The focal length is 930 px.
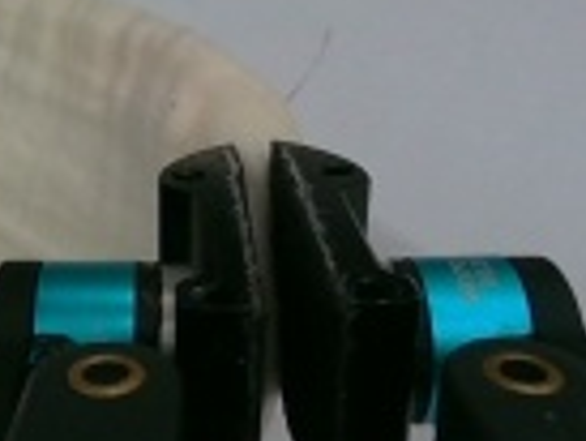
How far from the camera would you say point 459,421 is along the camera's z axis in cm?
7.1

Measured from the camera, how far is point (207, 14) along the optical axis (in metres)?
0.245

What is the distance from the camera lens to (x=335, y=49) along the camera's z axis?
0.232 meters

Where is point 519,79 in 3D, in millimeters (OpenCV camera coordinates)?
(50, -32, 219)

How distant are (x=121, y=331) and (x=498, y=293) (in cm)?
3.3

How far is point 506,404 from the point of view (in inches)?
2.75

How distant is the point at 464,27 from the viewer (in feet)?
0.754

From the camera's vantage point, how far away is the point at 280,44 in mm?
235

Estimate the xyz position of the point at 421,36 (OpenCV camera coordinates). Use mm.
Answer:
(30, -45, 230)

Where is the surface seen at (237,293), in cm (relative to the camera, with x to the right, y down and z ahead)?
(-0.5, 0.6, 8.2)

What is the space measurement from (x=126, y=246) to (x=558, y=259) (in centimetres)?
8.6

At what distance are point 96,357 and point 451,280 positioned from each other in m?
0.033

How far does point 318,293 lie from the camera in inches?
3.45

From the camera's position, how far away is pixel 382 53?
0.751 feet

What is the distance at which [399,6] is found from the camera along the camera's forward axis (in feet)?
0.775
